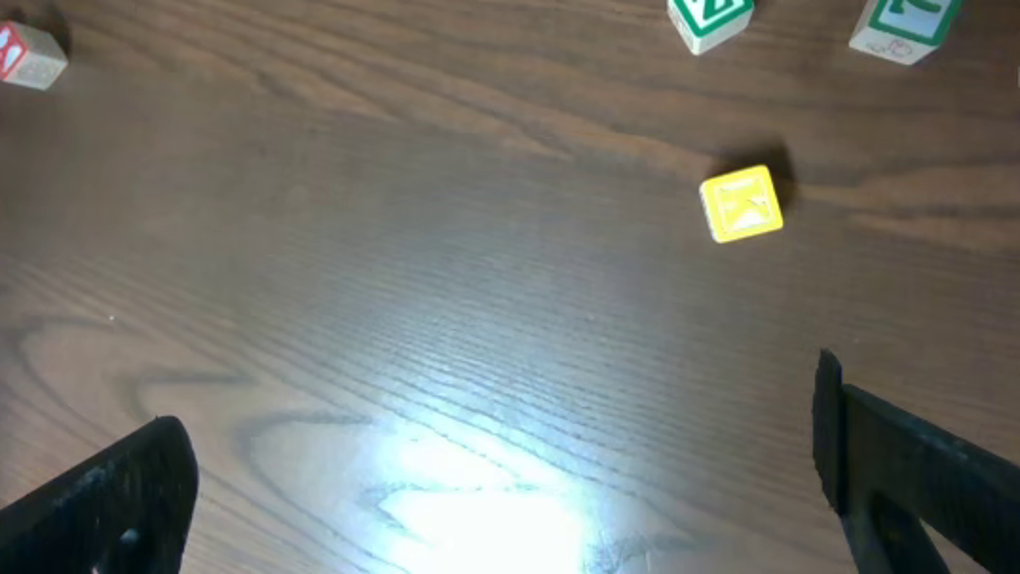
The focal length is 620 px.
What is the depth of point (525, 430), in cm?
34.7
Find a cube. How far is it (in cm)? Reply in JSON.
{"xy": [711, 4], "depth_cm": 28.9}
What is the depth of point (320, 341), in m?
0.383
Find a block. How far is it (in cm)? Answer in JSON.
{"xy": [914, 4], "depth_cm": 26.5}
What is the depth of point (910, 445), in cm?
7.5
